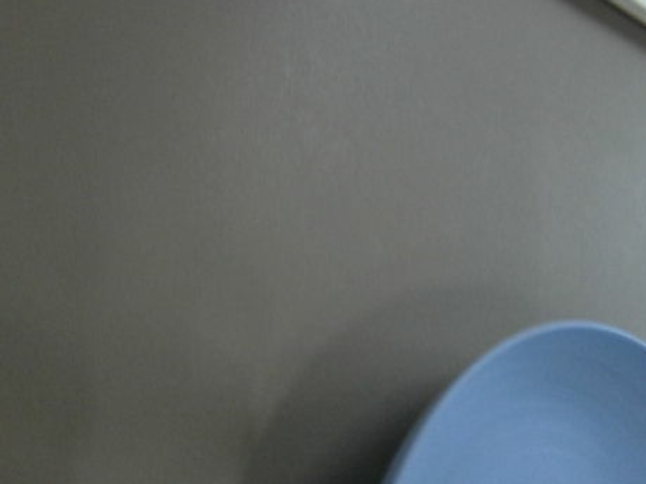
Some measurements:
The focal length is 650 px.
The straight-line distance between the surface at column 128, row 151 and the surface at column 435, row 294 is 13 centimetres.
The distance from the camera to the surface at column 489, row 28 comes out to 31 centimetres.
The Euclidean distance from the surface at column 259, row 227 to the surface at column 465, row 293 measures 9 centimetres.
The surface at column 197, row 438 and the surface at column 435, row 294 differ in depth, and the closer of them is the surface at column 197, row 438.
